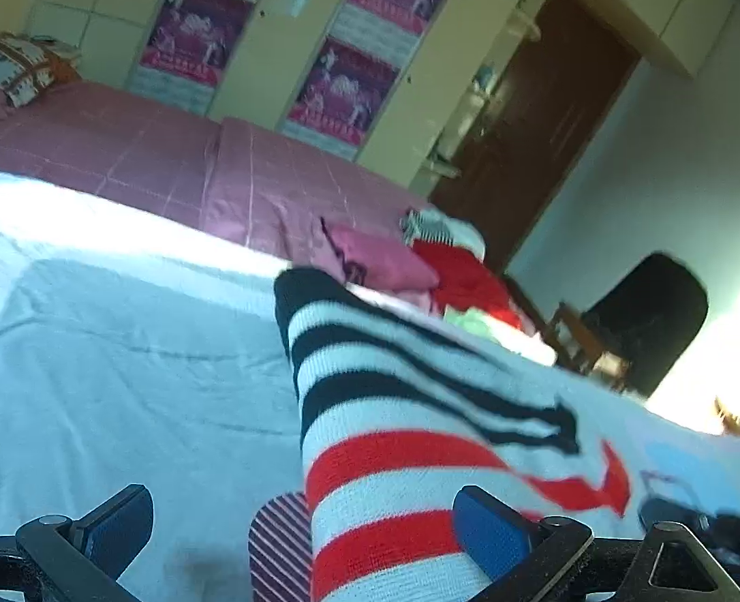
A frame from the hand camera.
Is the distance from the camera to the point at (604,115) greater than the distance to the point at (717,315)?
yes

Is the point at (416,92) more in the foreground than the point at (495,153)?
yes

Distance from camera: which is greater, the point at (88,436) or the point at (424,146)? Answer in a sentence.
Between the point at (424,146) and the point at (88,436), the one that lies farther from the camera is the point at (424,146).

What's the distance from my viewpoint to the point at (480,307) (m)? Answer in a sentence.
The range from the camera to the point at (480,307) is 1.30 metres.

